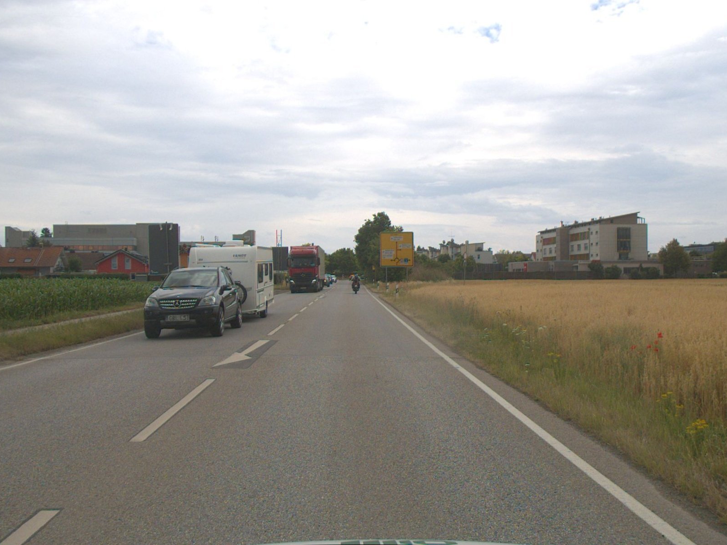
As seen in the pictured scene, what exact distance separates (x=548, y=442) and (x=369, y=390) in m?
3.25

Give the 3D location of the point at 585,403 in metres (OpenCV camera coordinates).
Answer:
(2.47, 1.39, 8.21)

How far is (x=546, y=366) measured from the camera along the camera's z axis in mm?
11644

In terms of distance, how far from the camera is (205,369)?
11.7 metres

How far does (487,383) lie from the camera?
34.2 feet

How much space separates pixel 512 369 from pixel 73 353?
8832mm

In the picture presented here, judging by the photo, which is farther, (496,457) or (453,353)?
(453,353)

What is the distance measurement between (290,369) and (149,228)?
20.4 metres

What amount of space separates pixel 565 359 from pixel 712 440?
5.50 metres

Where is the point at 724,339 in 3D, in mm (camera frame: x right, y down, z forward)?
(4330, 772, 8813)

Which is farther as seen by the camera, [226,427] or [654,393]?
[654,393]

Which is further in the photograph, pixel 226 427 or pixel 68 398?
pixel 68 398

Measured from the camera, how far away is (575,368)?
10.6 m

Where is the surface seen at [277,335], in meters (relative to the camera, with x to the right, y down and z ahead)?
(-2.13, 1.49, 18.17)

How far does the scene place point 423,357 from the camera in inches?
536

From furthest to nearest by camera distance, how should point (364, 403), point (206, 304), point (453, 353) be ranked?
1. point (206, 304)
2. point (453, 353)
3. point (364, 403)

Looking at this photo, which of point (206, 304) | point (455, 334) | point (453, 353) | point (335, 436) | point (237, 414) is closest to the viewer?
point (335, 436)

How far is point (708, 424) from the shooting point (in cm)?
676

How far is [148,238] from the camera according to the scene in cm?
3020

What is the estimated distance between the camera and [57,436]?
6.88 meters

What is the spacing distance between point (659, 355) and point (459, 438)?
3.82m

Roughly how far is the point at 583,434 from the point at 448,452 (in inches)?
65.3

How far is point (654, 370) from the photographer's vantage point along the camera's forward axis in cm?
875
